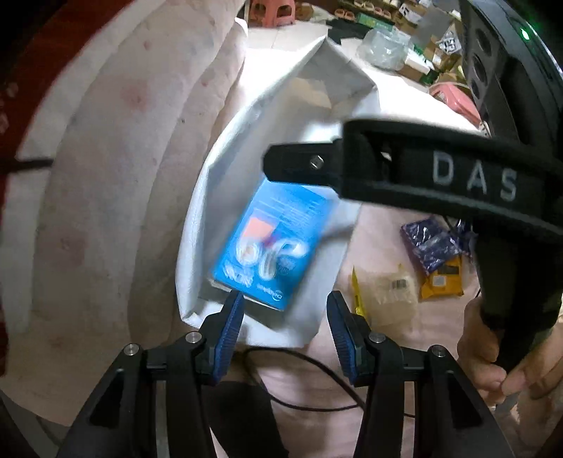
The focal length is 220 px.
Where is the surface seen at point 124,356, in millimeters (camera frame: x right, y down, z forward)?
(-63, 47, 59)

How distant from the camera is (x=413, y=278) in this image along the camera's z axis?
10.58 inches

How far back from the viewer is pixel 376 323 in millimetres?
249

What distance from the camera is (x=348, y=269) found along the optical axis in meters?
0.271

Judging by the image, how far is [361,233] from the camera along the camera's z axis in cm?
28.4

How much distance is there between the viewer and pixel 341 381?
22.5 centimetres

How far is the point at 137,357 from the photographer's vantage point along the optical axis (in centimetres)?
6.0

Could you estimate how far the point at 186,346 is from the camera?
71 millimetres

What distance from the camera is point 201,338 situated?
7.6 cm

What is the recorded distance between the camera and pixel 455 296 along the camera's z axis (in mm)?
265
